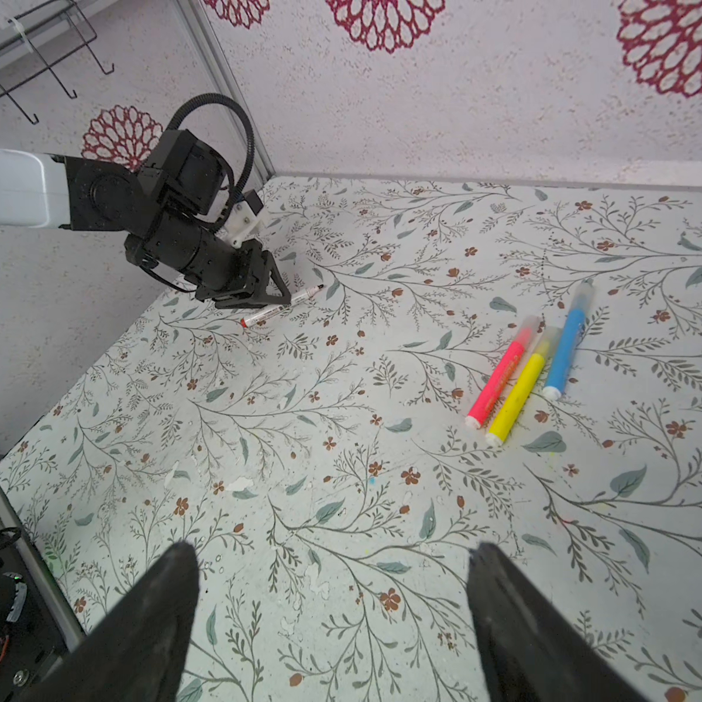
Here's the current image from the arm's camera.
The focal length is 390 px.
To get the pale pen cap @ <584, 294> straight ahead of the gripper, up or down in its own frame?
down

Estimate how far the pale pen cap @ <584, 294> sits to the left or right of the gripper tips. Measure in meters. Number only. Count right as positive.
0.27

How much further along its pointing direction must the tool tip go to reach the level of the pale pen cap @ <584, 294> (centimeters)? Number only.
32

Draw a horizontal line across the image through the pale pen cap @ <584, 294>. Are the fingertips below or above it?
below

